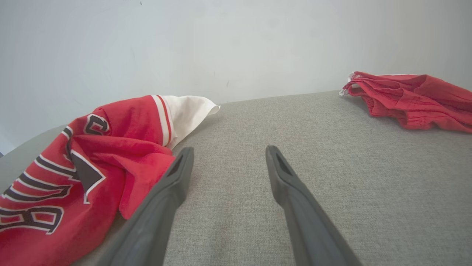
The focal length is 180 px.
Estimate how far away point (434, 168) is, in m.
0.18
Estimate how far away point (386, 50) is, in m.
0.46
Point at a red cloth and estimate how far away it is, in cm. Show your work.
Location: (417, 99)
Edge pixels: (406, 128), (409, 74)
Span in the image = √((409 - 406)² + (128 - 74)²) = 54 px
Real span ≈ 6.8 cm
Distance = focal length × real span / span in the image = 180 × 6.8 / 54 = 22.7 cm
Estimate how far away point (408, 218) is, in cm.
14.5
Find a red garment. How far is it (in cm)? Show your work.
Location: (94, 174)
Edge pixels: (47, 147), (115, 213)
Span in the image = √((115 - 47)² + (213 - 147)²) = 95 px
Real span ≈ 8.7 cm
Distance = focal length × real span / span in the image = 180 × 8.7 / 95 = 16.5 cm
